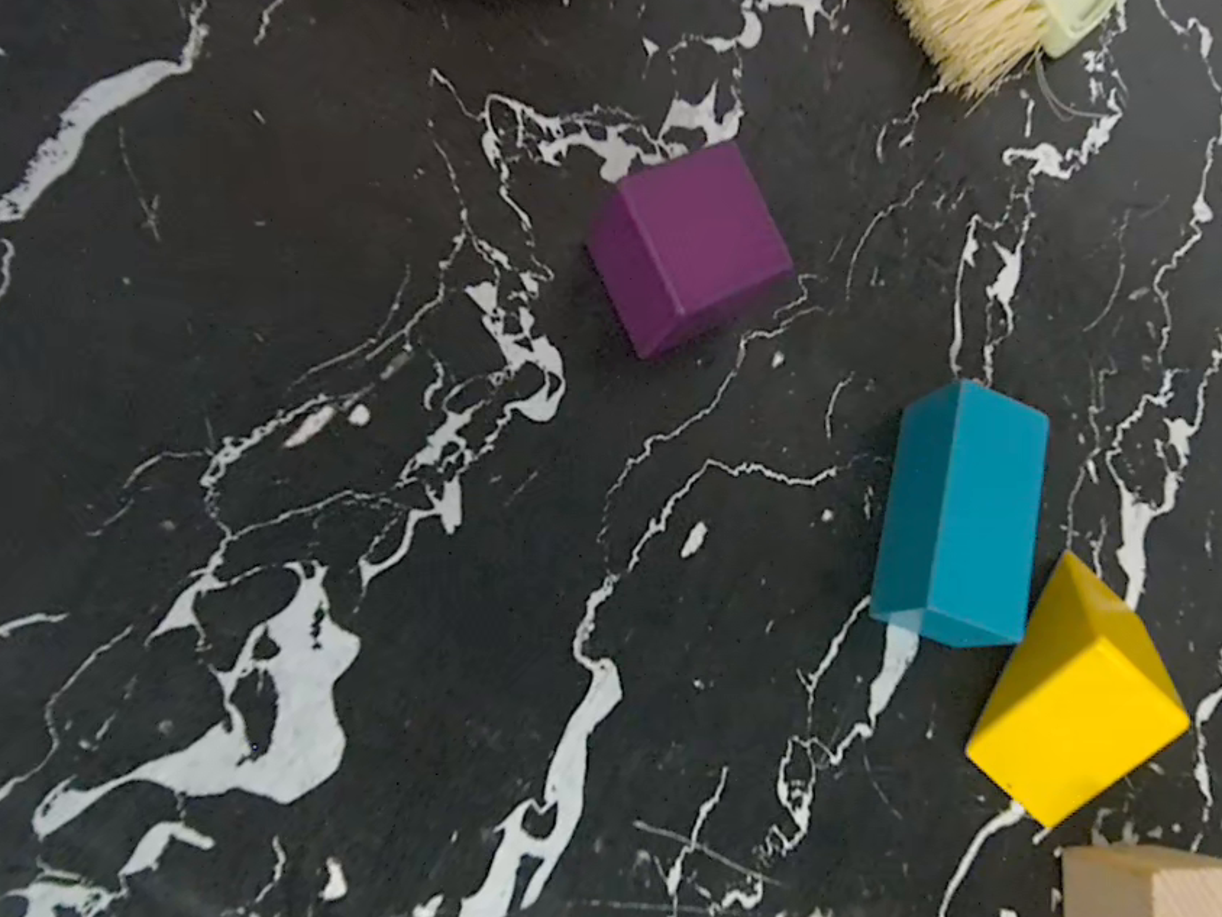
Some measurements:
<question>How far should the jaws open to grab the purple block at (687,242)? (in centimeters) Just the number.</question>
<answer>3.7</answer>
